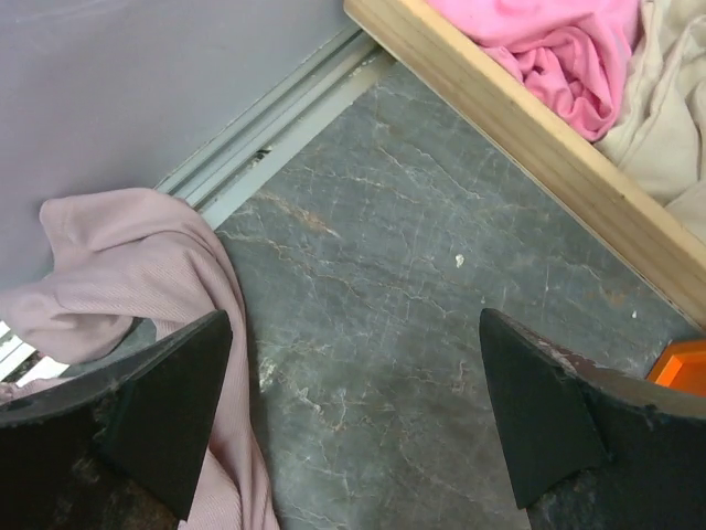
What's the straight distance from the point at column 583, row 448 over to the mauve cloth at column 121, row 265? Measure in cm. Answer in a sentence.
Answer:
A straight line from the point at column 583, row 448 to the mauve cloth at column 121, row 265 would be 25.9 centimetres long.
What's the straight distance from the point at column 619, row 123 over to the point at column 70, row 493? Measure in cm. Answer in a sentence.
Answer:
A straight line from the point at column 619, row 123 to the point at column 70, row 493 would be 36.5 centimetres long.
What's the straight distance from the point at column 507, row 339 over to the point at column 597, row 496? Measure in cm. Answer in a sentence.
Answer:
A straight line from the point at column 507, row 339 to the point at column 597, row 496 would be 4.9 centimetres long.
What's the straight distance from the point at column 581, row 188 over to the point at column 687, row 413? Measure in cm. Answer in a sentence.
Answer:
A straight line from the point at column 581, row 188 to the point at column 687, row 413 would be 29.5 centimetres long.
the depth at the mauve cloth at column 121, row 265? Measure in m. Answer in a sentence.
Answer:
The mauve cloth at column 121, row 265 appears at a camera distance of 0.258 metres.
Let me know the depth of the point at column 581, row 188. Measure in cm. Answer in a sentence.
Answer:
The estimated depth of the point at column 581, row 188 from the camera is 32.1 centimetres.
